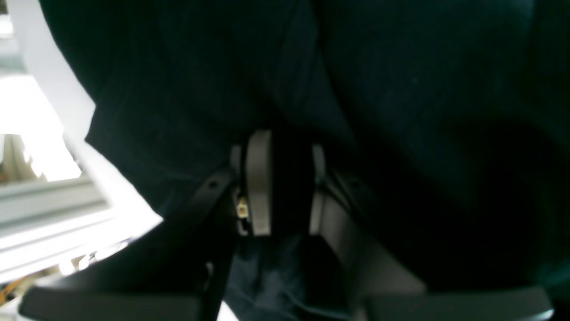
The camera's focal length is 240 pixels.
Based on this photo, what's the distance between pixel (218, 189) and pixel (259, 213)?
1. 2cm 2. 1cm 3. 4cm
1
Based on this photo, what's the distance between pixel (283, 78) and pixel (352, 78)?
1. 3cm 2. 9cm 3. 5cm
1
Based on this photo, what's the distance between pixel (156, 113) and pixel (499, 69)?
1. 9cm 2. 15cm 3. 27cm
2
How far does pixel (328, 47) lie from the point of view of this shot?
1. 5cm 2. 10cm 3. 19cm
2
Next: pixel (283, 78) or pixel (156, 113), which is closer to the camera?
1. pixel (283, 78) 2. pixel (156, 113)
1
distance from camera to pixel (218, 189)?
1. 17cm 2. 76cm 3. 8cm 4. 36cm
3
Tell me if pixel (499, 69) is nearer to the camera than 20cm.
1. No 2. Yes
2
